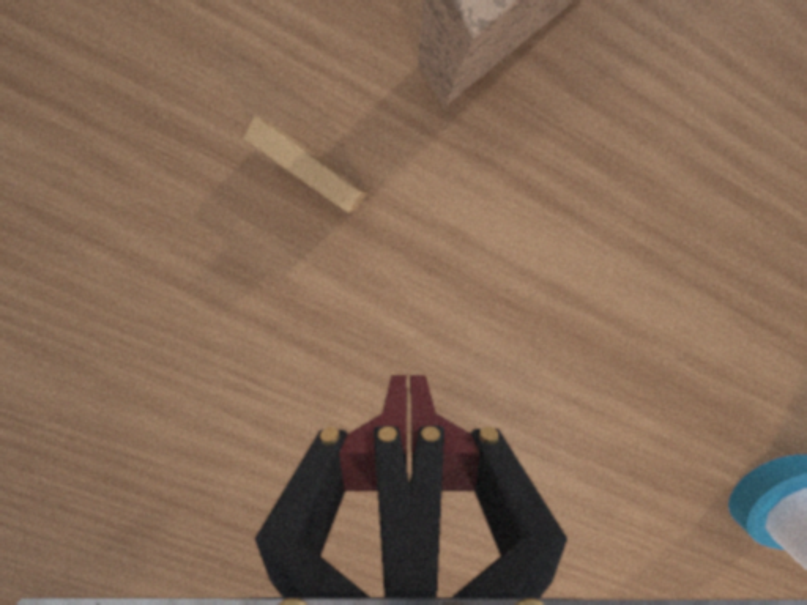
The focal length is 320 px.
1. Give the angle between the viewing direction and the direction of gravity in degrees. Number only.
19
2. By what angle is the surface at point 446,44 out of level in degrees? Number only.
90
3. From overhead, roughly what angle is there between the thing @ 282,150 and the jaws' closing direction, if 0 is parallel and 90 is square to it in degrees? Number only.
36
